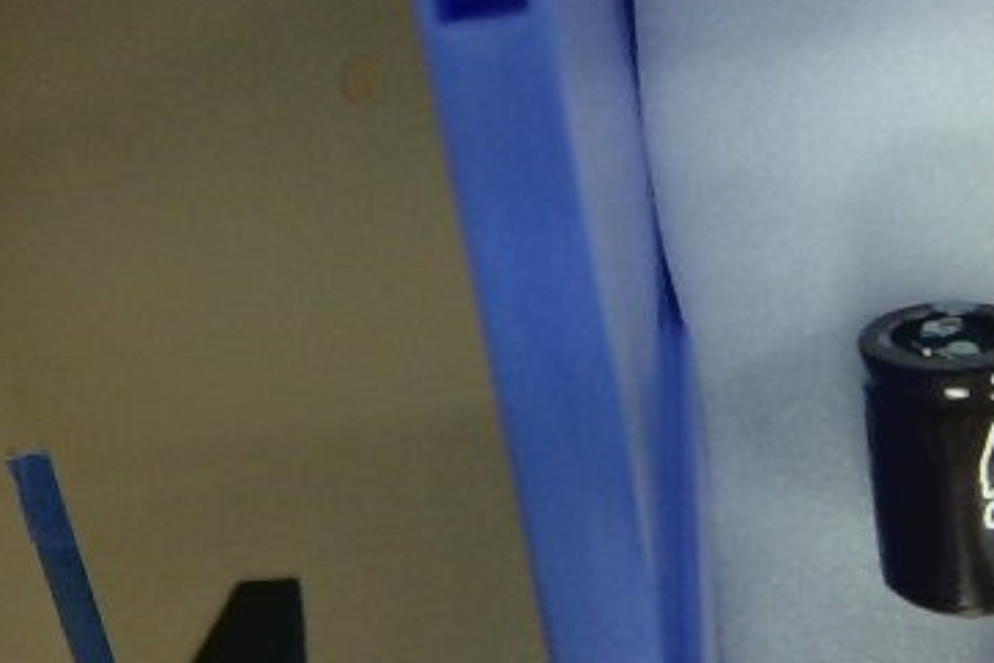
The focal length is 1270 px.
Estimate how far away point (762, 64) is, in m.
0.21
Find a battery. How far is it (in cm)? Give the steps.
Location: (957, 456)
Opposite edges: (949, 306), (970, 615)
Size in pixels = √((970 − 949)² + (615 − 306)²) = 310 px
Physical size ≈ 5.0 cm
Depth = focal length × physical size / size in pixels = 1270 × 5.0 / 310 = 20.5 cm
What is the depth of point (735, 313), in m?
0.23
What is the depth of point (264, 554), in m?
0.28
